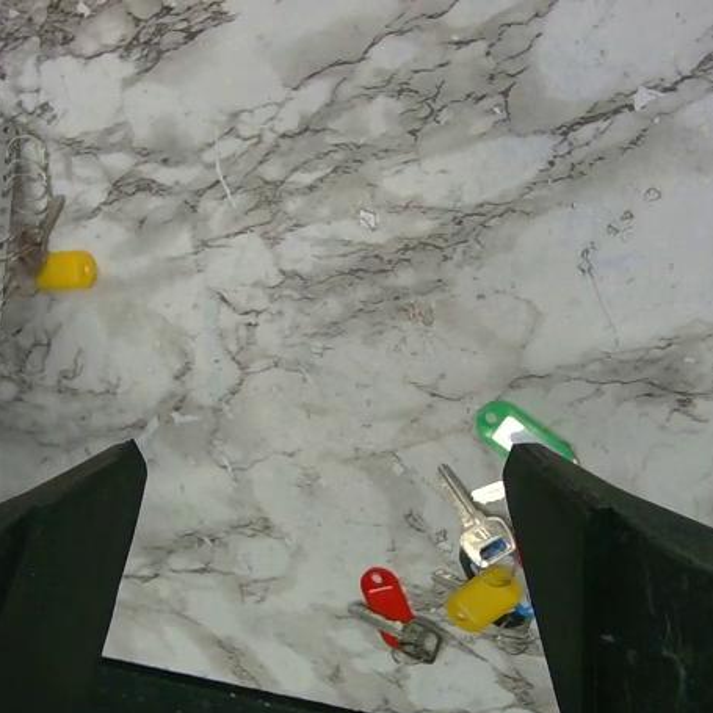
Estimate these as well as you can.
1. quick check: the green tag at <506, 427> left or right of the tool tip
right
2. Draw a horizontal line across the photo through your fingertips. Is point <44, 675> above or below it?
below
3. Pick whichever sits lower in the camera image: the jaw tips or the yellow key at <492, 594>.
the yellow key at <492, 594>
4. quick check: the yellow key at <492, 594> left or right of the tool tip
right
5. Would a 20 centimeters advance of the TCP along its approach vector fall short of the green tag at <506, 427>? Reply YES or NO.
NO
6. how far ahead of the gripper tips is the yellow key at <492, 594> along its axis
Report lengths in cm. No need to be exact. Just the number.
3
